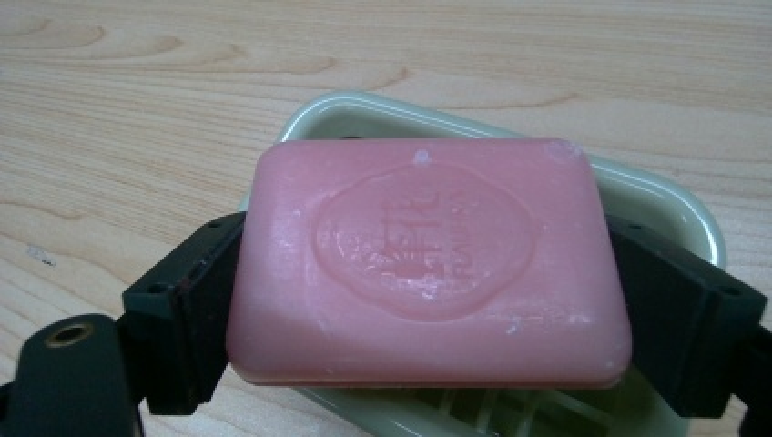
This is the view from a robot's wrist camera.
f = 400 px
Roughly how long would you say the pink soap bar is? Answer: 2.8 inches.
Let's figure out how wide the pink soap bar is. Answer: 1.9 inches.
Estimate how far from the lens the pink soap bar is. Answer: 2.8 inches.
